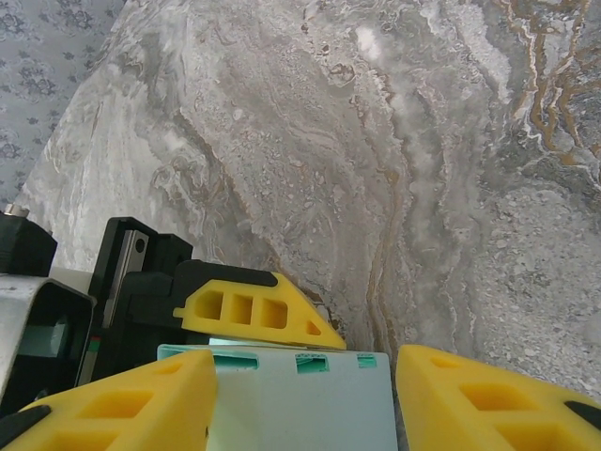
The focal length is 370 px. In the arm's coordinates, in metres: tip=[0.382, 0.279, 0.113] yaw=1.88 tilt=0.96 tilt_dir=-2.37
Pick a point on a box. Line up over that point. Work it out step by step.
Box: at (292, 403)
Spot straight below the gripper: (420, 366)
Gap right in the image ≈ -0.017 m
Gap up in the image ≈ -0.010 m
Image right, in the arm's axes = (cos(yaw), sin(yaw)) = (cos(1.88), sin(1.88)) = (-0.304, 0.953)
Image up, in the arm's axes = (-sin(yaw), cos(yaw)) = (-0.953, -0.304)
Move = gap right × image right + gap up × image up = -0.017 × (-0.304, 0.953) + (-0.010) × (-0.953, -0.304) = (0.015, -0.013) m
New position = tip + move = (0.382, 0.279) + (0.015, -0.013) = (0.397, 0.266) m
Distance to move = √(0.015² + (-0.013)²) = 0.01985 m
Lined up already (within 0.02 m)? 0.01985 < 0.02, so yes
